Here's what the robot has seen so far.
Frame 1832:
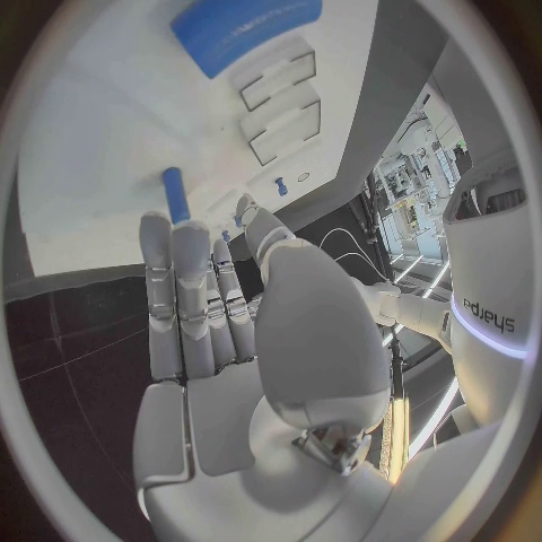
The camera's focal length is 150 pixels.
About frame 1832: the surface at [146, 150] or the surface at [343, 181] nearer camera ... surface at [146, 150]
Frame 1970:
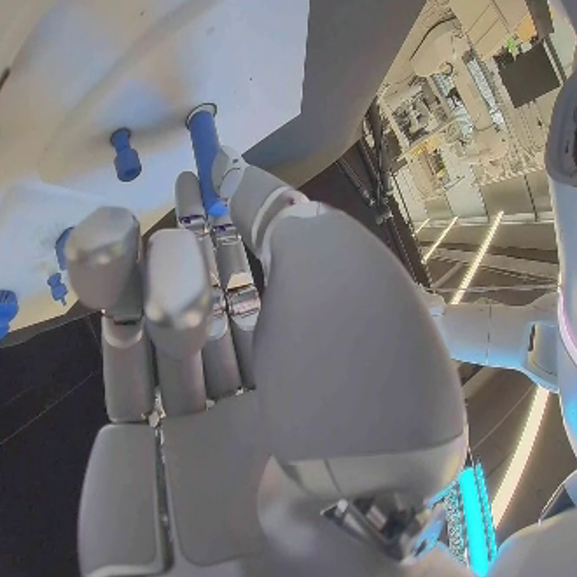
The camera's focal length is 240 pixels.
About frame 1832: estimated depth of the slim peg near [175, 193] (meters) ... 0.10
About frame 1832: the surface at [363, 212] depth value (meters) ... 0.68
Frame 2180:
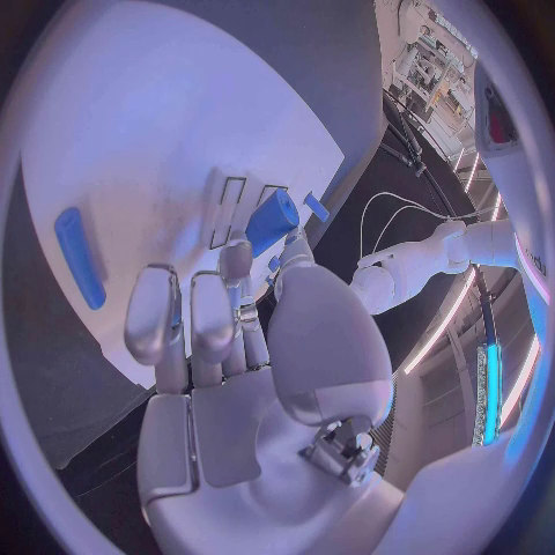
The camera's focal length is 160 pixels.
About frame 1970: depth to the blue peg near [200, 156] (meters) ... 0.12
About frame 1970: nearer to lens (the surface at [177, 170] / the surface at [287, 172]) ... surface at [177, 170]
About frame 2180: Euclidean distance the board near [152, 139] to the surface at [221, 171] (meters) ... 0.05
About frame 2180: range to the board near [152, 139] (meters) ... 0.05
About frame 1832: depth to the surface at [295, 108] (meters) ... 0.10
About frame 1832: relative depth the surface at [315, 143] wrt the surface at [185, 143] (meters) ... 0.07
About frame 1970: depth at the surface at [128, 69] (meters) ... 0.07
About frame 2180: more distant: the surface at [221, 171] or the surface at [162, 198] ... surface at [221, 171]
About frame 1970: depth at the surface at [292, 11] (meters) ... 0.09
